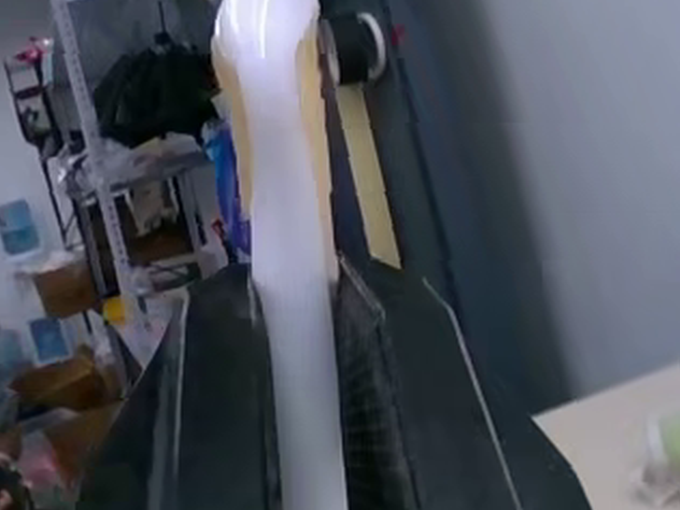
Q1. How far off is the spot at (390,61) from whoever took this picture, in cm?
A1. 116.8

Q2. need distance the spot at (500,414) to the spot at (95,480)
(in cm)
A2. 3.2

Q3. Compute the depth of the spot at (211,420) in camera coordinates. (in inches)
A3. 2.5

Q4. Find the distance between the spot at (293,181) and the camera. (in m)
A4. 0.095

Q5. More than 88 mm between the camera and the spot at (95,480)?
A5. no

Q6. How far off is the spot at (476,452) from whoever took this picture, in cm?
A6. 6.3

